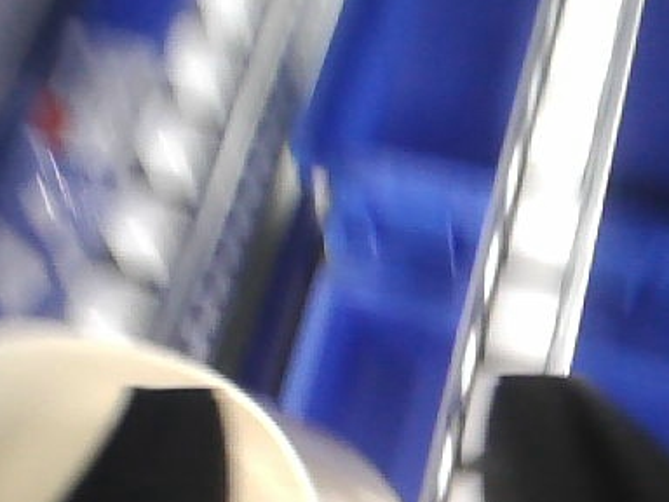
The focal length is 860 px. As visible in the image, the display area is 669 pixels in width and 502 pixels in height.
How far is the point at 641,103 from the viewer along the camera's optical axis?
0.690 m

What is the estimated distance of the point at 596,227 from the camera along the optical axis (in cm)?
34.0

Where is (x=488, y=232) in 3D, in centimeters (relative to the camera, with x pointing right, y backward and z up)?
(5.9, -33.2, 0.7)

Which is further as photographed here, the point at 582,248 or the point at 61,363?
the point at 582,248

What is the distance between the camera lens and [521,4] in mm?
736

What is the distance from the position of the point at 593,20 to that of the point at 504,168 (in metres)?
0.069

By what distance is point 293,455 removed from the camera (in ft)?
0.569

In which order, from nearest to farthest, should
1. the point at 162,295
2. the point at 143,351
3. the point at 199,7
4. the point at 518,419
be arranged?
the point at 518,419 < the point at 143,351 < the point at 162,295 < the point at 199,7

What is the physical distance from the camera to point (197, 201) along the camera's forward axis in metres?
0.342

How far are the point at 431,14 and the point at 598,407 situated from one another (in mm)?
683

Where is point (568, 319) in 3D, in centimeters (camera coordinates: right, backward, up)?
(8.8, -32.7, -2.6)

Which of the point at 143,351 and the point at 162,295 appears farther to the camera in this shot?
the point at 162,295

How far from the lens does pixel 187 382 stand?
0.175 m

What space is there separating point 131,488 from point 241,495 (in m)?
0.108

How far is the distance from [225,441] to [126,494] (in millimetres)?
20

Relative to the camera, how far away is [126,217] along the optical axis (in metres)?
0.367

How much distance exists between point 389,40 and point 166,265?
1.452 ft

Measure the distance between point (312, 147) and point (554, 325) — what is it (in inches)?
13.49

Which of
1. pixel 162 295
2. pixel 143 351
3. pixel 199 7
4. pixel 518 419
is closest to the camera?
pixel 518 419

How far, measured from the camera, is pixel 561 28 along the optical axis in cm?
34.7

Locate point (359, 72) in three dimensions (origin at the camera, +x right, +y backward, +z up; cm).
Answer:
(2.0, -67.9, 14.2)

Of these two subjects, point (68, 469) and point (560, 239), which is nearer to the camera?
point (68, 469)

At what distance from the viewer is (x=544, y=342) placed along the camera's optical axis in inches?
12.63
